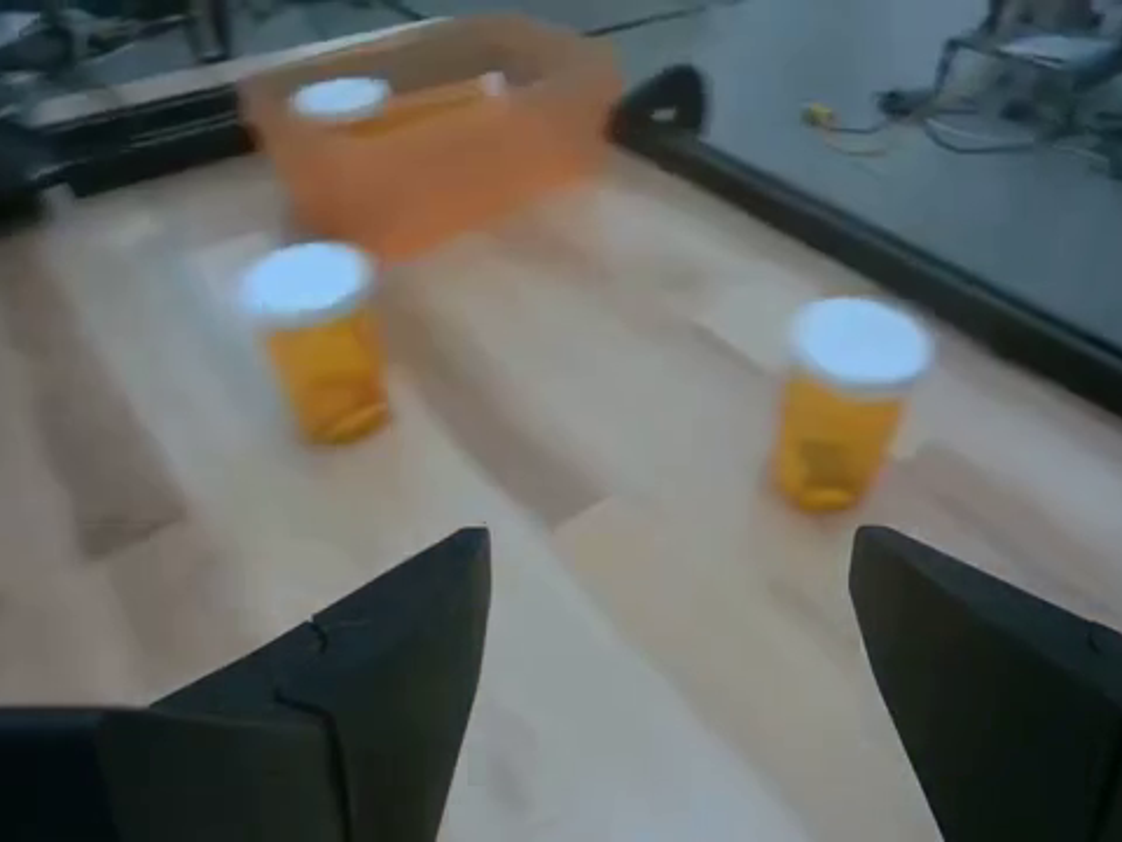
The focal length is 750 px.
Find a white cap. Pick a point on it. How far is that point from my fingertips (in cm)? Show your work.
Where the fingertips would meet: pixel (675, 553), depth ≈ 10.9 cm
White cap: pixel (337, 101), depth ≈ 38.0 cm
Ahead = object depth − fingertip depth = 38.0 − 10.9 = 27.1 cm
Right of the fingertips ≈ -14.5 cm
Down from the fingertips ≈ -18.3 cm
Straight-line distance = √(ahead² + right² + down²) = √(27.1² + (-14.5)² + (-18.3)²) = 35.8 cm
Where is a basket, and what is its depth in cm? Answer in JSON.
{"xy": [454, 185], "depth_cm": 39.8}
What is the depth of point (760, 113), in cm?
288.7
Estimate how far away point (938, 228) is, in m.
2.245
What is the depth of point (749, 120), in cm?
285.0
